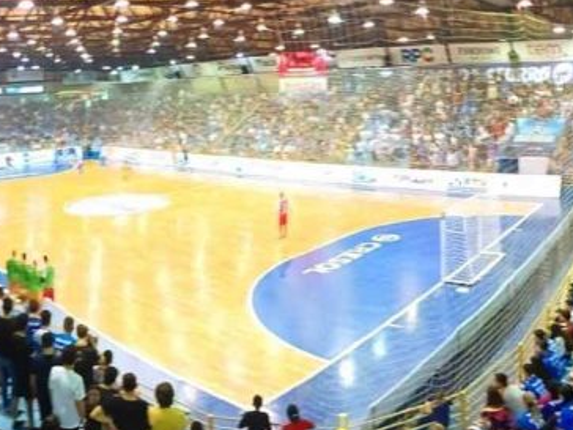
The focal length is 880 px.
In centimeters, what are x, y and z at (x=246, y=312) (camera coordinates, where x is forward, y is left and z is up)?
(1888, 87, -211)

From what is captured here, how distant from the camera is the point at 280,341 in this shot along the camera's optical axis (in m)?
16.9

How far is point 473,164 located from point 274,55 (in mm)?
18560

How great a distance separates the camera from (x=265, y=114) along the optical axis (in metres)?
46.5

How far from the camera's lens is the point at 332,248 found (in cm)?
2523

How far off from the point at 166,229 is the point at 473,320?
1476 centimetres

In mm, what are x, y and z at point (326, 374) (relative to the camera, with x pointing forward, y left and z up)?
(14998, -684, -2721)

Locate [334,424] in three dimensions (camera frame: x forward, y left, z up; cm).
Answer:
(1263, -69, -302)

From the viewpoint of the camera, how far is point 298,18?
127 feet

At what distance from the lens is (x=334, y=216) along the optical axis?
1190 inches

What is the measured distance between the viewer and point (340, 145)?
39686 mm

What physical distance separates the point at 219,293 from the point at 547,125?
15853 mm

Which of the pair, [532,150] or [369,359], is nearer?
[369,359]

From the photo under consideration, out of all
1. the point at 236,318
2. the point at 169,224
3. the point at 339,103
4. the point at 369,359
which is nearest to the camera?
the point at 369,359

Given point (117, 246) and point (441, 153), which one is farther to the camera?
point (441, 153)

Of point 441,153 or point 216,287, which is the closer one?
point 216,287

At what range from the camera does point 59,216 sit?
31.6 metres

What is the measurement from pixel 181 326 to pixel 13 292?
3.80m

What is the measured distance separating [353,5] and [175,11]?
6.86 meters

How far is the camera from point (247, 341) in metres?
17.0

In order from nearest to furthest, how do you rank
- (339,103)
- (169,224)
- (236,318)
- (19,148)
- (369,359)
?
(369,359) < (236,318) < (169,224) < (339,103) < (19,148)

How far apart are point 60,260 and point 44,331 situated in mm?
14592

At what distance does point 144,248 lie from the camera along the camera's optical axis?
2564 cm
